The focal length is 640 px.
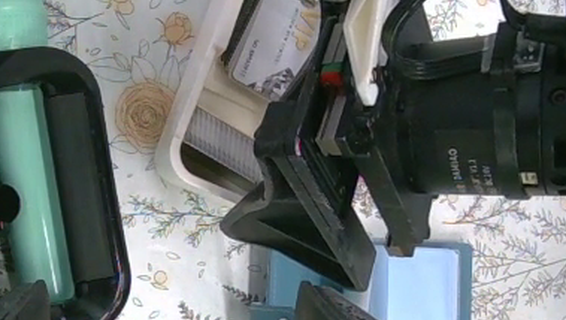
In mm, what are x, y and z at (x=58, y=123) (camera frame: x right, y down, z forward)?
(-105, -17, 290)

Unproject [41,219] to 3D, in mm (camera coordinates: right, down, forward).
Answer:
(-115, 28, 290)

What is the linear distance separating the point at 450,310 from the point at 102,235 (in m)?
0.247

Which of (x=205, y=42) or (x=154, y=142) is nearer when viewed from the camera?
(x=205, y=42)

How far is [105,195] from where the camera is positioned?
295 millimetres

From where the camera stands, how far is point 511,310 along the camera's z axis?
468 millimetres

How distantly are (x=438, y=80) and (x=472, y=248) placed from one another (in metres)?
0.250

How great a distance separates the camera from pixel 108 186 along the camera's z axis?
297 millimetres

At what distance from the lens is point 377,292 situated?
1.339ft

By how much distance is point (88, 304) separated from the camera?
0.930ft

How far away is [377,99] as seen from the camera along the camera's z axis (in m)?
0.224

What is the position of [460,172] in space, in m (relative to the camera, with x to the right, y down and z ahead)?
(0.060, 0.005, 0.233)

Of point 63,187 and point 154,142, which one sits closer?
point 63,187

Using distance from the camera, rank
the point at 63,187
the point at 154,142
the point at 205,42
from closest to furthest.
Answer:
the point at 63,187 → the point at 205,42 → the point at 154,142

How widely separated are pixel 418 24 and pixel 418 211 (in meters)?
0.070

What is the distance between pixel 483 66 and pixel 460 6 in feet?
0.912

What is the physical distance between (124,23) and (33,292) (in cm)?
26.9

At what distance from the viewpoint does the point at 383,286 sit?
41.1 cm

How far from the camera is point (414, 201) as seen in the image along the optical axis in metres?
0.254

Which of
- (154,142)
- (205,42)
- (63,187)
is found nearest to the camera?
(63,187)

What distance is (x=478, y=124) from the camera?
0.732ft

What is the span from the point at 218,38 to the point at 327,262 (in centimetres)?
12.6
